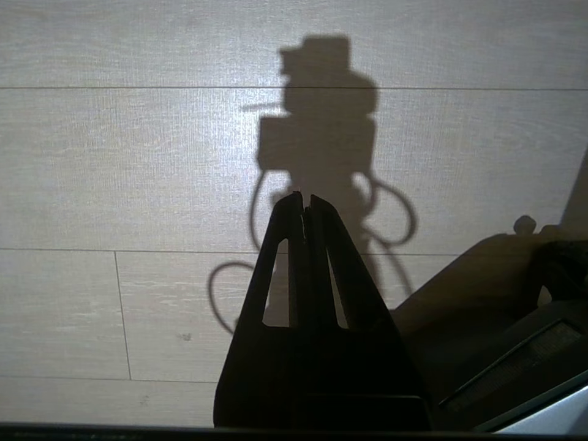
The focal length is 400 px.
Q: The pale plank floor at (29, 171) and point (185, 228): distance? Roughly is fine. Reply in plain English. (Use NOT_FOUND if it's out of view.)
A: The estimated distance from point (185, 228) to the pale plank floor at (29, 171) is 8 in.
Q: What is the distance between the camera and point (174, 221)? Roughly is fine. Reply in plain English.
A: Point (174, 221) sits 19 in from the camera.
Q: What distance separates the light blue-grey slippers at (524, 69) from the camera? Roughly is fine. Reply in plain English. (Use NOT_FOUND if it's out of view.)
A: NOT_FOUND
